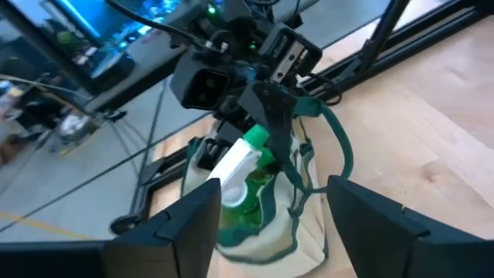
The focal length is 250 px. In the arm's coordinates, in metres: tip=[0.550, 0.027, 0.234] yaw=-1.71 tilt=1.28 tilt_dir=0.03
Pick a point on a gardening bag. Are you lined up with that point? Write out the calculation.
Gardening bag: pixel (279, 249)
Where the gripper would land, going straight down: below the picture
Offset right in the picture ≈ -0.051 m
Offset up in the picture ≈ 0.039 m
Picture right, in the arm's axes = (cos(yaw), sin(yaw)) = (cos(-1.71), sin(-1.71)) = (-0.139, -0.990)
Picture up, in the arm's axes = (-sin(yaw), cos(yaw)) = (0.990, -0.139)
Move = offset right · picture right + offset up · picture up = -0.051 · (-0.139, -0.990) + 0.039 · (0.990, -0.139) = (0.046, 0.045) m
Goal = tip + move = (0.550, 0.027) + (0.046, 0.045) = (0.596, 0.072) m
Distance to move = √(0.046² + 0.045²) = 0.064 m
Lined up (within 0.02 m)? 0.064 ≥ 0.02, so no
